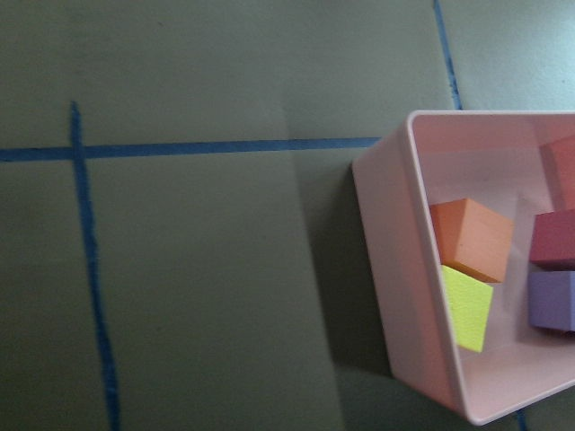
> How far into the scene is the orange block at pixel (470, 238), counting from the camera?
I'd estimate 38.2 cm.
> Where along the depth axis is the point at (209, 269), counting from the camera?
34.9 cm from the camera.
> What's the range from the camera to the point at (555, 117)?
Somewhere near 40.1 cm.
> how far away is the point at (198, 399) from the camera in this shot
Estimated at 33.1 cm.
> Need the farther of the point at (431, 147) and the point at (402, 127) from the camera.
The point at (431, 147) is deeper.
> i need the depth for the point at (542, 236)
Depth: 48.4 cm.
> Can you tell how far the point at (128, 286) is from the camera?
Roughly 32.3 cm from the viewpoint.
